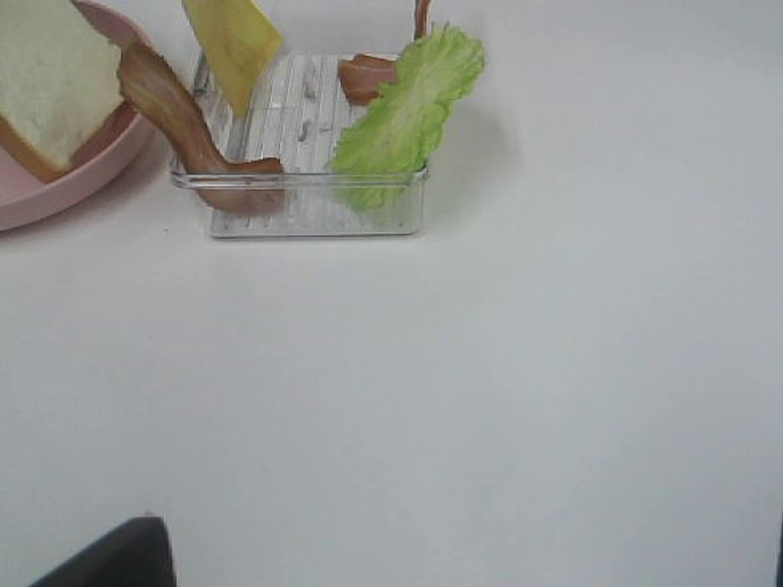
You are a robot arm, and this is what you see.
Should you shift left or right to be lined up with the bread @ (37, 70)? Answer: left
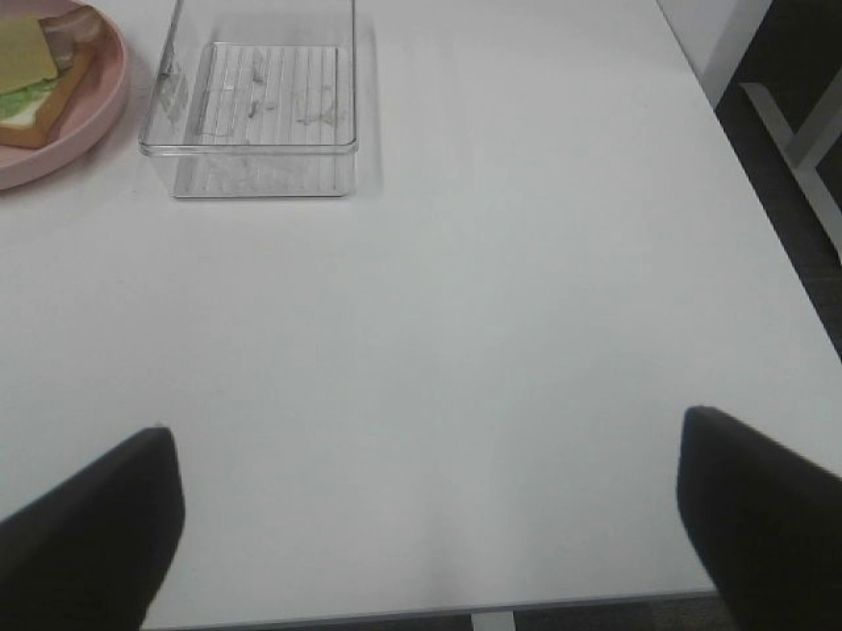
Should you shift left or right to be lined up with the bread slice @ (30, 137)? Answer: left
